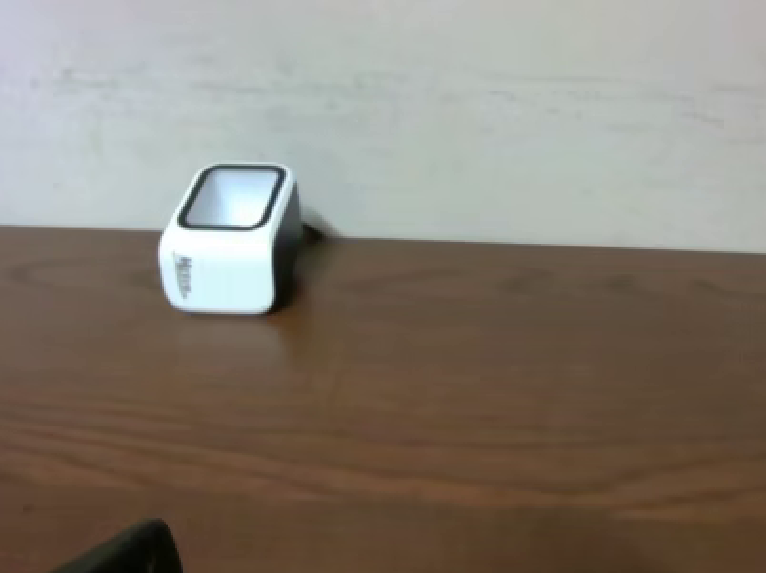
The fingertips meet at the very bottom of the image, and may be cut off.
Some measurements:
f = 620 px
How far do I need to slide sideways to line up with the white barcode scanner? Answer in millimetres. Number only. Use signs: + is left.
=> 183
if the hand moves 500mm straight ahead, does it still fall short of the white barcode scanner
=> No.
